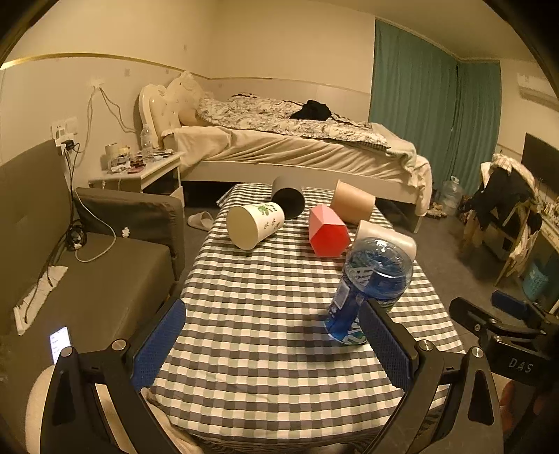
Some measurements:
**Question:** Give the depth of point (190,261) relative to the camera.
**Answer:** It's roughly 105.1 cm from the lens.

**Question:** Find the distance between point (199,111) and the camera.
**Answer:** 138.7 cm, roughly.

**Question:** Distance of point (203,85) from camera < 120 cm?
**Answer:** no

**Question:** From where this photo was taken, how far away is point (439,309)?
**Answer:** Approximately 24.8 cm.

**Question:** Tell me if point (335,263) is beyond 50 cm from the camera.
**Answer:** no

